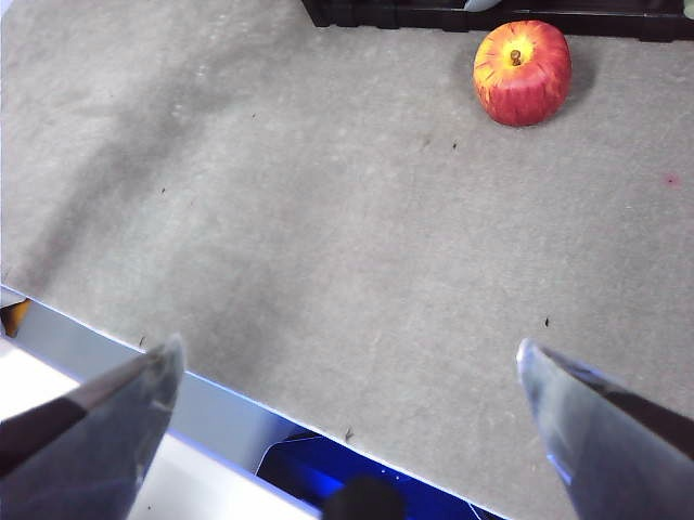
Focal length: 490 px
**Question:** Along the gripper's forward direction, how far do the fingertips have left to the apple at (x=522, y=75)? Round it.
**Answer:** 0.25m

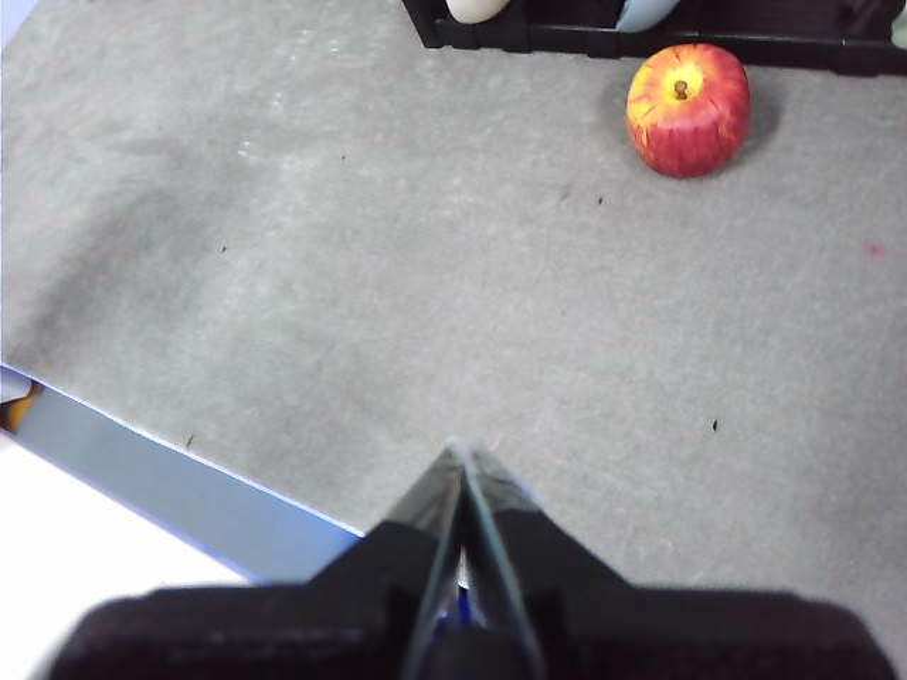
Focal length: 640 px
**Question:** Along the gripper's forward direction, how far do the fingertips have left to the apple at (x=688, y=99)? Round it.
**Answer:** 0.27m

